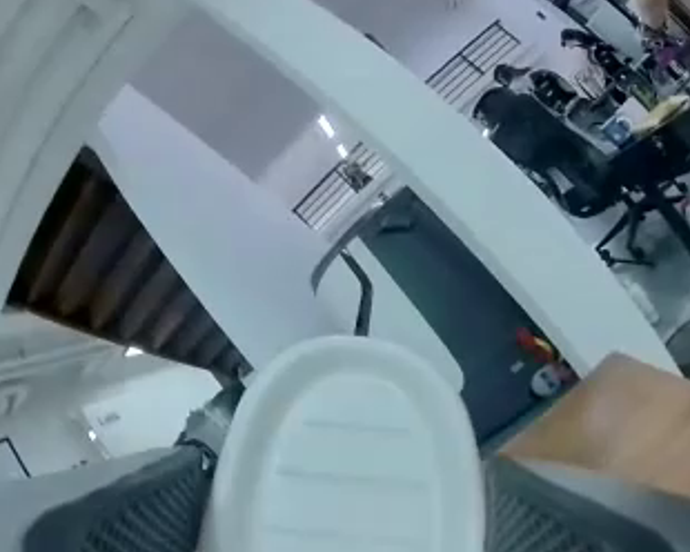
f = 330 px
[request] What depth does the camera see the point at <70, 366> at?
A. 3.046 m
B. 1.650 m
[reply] A
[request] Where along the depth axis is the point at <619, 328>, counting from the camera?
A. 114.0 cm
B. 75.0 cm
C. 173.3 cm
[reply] B
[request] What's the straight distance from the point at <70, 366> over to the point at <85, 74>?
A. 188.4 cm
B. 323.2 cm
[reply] B
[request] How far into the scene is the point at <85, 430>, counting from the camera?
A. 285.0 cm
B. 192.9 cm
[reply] A
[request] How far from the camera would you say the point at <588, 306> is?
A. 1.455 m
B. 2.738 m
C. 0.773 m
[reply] C
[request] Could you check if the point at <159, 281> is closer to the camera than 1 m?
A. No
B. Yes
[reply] A
